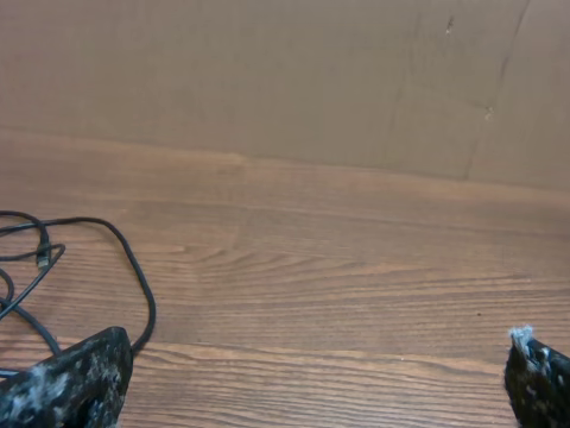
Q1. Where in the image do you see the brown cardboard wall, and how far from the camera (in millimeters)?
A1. (301, 71), 550 millimeters

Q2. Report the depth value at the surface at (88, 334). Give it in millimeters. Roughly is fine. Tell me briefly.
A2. Relative to the camera, the surface at (88, 334) sits at a depth of 301 millimeters.

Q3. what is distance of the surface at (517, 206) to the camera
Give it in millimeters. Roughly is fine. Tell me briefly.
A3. The z-distance from the camera to the surface at (517, 206) is 556 millimeters.

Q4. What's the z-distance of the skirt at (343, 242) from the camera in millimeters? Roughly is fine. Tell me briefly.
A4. I'd need a view that shows the skirt, and this one doesn't.

